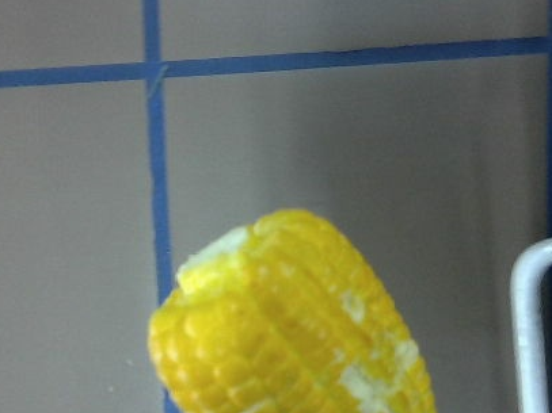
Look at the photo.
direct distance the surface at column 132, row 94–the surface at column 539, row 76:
9.6 inches.
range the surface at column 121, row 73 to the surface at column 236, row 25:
3.0 inches.
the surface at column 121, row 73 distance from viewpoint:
15.4 inches.
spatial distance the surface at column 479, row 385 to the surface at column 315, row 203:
6.0 inches.
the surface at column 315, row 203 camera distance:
15.2 inches.
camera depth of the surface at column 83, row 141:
15.5 inches.
